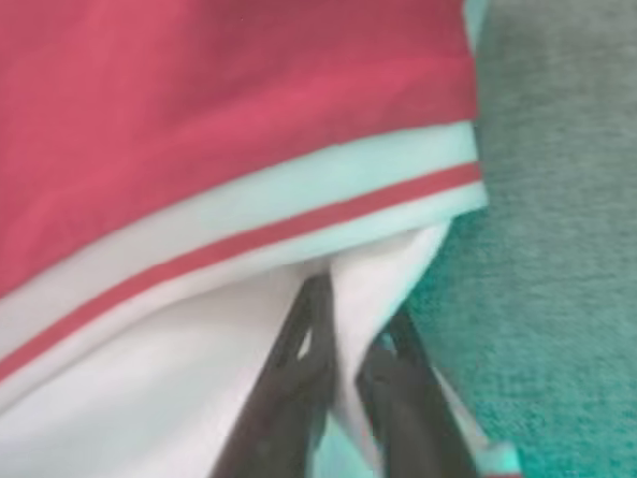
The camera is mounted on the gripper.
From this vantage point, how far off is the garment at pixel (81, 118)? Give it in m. Maybe 0.091 m.
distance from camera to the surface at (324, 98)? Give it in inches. Roughly 3.2 in from the viewpoint.
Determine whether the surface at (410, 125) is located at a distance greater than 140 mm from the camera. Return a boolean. false
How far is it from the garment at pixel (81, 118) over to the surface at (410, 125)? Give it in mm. I get 55 mm.
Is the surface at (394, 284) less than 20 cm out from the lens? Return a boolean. true
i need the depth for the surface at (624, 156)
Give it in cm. It's roughly 9.1 cm from the lens.
